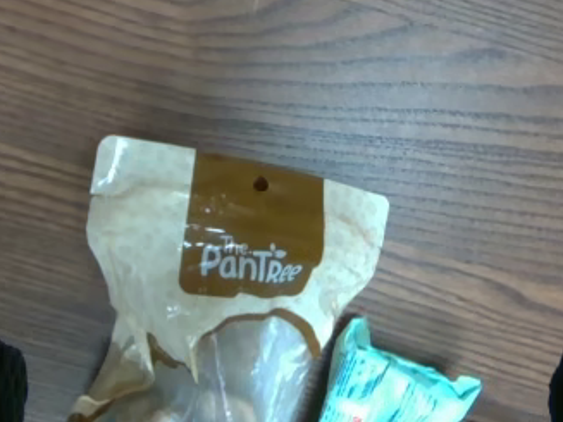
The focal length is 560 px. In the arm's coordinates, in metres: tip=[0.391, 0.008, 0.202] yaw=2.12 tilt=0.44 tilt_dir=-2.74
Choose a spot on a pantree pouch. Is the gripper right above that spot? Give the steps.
Pantree pouch: pixel (236, 242)
Going straight down, the gripper lands at: (253, 239)
Error right in the picture ≈ -0.008 m
Error up in the picture ≈ -0.001 m
Picture right, in the arm's axes = (cos(yaw), sin(yaw)) = (cos(2.12), sin(2.12)) = (-0.522, 0.853)
Picture up, in the arm's axes = (-sin(yaw), cos(yaw)) = (-0.853, -0.522)
Move = error right × picture right + error up × picture up = -0.008 × (-0.522, 0.853) + (-0.001) × (-0.853, -0.522) = (0.005, -0.006) m
Target = tip + move = (0.391, 0.008) + (0.005, -0.006) = (0.396, 0.002) m
Distance to move = √(0.005² + (-0.006)²) = 0.008 m
Lined up (within 0.02 m)? 0.008 < 0.02, so yes
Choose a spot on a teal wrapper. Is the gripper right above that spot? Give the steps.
Teal wrapper: pixel (393, 405)
Going straight down, the gripper lands at: (253, 239)
Error right in the picture ≈ 0.071 m
Error up in the picture ≈ -0.085 m
Picture right, in the arm's axes = (cos(yaw), sin(yaw)) = (cos(2.12), sin(2.12)) = (-0.522, 0.853)
Picture up, in the arm's axes = (-sin(yaw), cos(yaw)) = (-0.853, -0.522)
Move = error right × picture right + error up × picture up = 0.071 × (-0.522, 0.853) + (-0.085) × (-0.853, -0.522) = (0.035, 0.105) m
Target = tip + move = (0.391, 0.008) + (0.035, 0.105) = (0.426, 0.113) m
Distance to move = √(0.035² + 0.105²) = 0.111 m
Lined up (within 0.02 m)? 0.111 ≥ 0.02, so no
